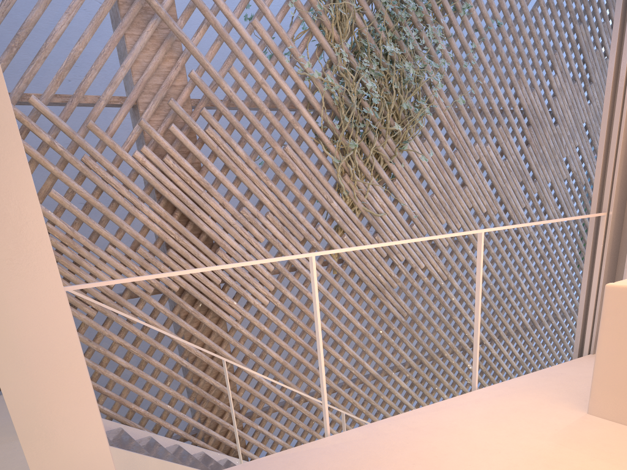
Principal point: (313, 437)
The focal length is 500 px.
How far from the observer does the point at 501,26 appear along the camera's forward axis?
121 inches

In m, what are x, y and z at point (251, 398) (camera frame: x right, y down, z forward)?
(-0.36, -0.23, 2.88)

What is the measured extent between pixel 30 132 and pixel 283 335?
7.30 ft

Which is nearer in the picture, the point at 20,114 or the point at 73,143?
the point at 20,114

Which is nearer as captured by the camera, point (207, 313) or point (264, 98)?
point (207, 313)

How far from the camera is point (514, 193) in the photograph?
3.58 metres

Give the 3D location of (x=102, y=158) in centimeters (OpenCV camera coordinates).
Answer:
(-87, -115, 207)

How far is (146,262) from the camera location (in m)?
2.29

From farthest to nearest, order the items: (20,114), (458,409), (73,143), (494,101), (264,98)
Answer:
1. (264,98)
2. (494,101)
3. (73,143)
4. (20,114)
5. (458,409)

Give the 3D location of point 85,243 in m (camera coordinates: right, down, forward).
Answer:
(-0.96, -0.82, 2.12)

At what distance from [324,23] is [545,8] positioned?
5.93 feet

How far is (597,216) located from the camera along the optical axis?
1731mm

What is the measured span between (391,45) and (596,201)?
170cm

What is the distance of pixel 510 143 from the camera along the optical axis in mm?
3429

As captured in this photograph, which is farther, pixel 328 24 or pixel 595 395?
pixel 328 24

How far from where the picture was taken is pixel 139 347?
389 centimetres

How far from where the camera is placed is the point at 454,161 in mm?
3177

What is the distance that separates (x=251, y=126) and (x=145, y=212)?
0.71 metres

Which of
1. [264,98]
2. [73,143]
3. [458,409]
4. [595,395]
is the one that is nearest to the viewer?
[595,395]

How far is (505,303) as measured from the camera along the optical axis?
3883mm

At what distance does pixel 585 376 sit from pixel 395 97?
2.04 m

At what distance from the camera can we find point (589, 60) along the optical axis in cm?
363

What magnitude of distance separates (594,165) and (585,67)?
1.99 metres
